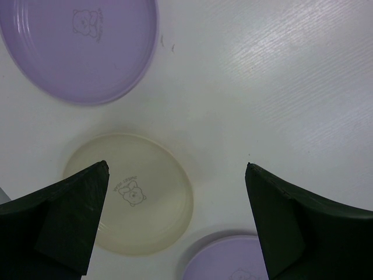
### Find the left/right offset of the cream plate at 133,198 relative to the tips of the gripper. Report lengths in millimeters. Tell me briefly.
Roughly 76 mm left for the cream plate at 133,198.

### Along the gripper's forward direction, how far do the fingertips have left to the cream plate at 133,198 (millimeters)? Tell me briefly.
Roughly 75 mm ahead of the tips.

